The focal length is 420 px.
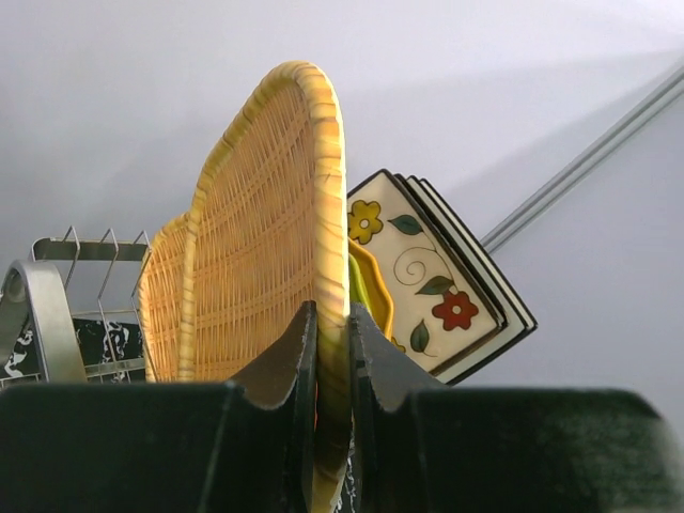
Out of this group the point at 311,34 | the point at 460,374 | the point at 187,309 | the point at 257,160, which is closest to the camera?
the point at 257,160

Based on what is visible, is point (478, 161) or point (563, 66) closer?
point (563, 66)

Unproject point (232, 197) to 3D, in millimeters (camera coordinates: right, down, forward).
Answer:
(-67, -38, 250)

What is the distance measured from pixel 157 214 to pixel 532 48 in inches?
22.63

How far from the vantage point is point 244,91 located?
488 millimetres

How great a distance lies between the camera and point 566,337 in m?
0.770

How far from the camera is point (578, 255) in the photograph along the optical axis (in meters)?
0.783

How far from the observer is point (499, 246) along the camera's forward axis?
0.897m

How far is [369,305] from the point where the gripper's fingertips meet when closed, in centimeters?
21.2

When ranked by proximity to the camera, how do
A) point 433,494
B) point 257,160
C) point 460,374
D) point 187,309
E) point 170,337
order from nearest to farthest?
point 433,494 → point 257,160 → point 187,309 → point 170,337 → point 460,374

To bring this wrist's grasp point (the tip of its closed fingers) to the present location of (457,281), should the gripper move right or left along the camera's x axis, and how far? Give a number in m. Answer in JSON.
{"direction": "right", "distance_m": 0.111}

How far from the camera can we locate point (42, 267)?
0.276m

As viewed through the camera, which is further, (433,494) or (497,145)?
(497,145)

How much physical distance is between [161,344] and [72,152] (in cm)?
27.1

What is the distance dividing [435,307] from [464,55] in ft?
1.167

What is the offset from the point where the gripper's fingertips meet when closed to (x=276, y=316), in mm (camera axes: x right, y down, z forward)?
(-30, 7, 47)

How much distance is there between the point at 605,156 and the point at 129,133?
0.804 meters

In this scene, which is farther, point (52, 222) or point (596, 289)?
point (596, 289)

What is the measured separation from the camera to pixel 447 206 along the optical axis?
48.1 cm

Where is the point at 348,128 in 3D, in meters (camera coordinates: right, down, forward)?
(0.008, -0.183, 0.580)

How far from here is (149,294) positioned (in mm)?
385

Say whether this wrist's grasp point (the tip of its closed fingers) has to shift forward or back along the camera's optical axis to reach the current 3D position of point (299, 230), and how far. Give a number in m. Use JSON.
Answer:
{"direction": "forward", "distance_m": 0.030}

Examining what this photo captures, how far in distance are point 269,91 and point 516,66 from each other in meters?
0.528

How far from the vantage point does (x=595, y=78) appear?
659mm

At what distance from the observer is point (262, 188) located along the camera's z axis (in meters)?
0.215

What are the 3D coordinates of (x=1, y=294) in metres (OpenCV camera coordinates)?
(-0.250, 0.025, 0.302)

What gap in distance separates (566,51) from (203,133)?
0.527 metres
